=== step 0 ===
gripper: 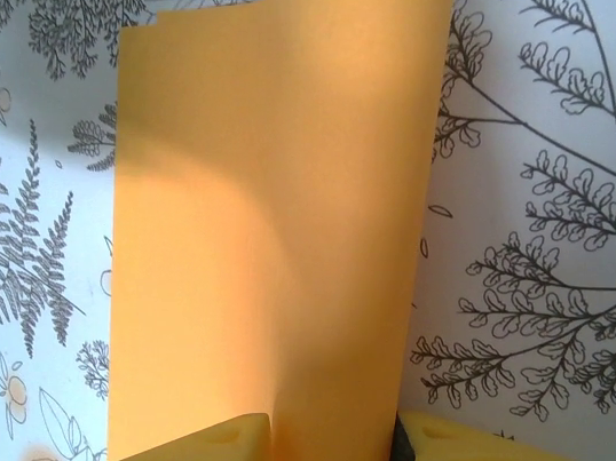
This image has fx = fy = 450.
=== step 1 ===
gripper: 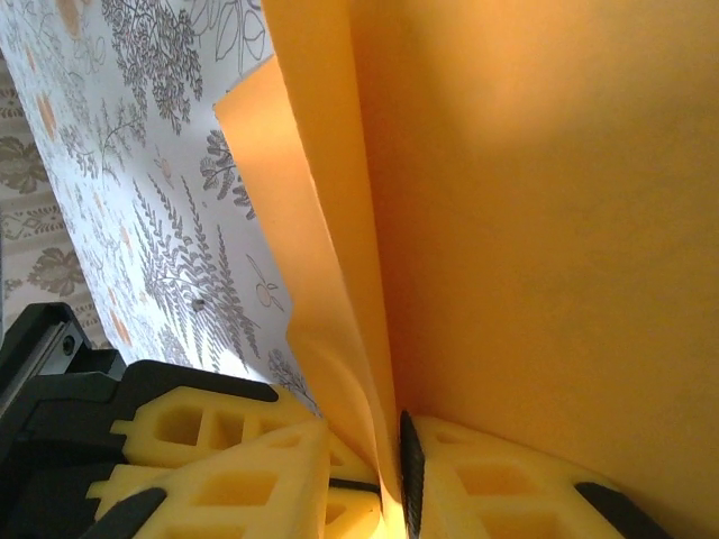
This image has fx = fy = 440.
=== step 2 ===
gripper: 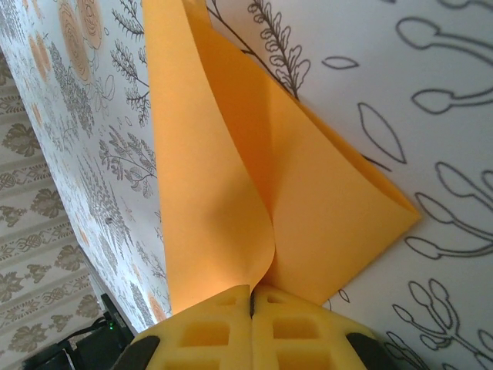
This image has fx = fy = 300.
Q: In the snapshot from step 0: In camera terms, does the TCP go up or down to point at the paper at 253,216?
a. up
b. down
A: a.
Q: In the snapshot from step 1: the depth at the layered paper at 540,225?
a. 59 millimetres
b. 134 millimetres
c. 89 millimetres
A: a.
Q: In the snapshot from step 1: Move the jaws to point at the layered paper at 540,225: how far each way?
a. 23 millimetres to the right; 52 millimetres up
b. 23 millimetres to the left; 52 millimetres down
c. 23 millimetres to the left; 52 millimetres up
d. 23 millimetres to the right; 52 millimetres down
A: a.
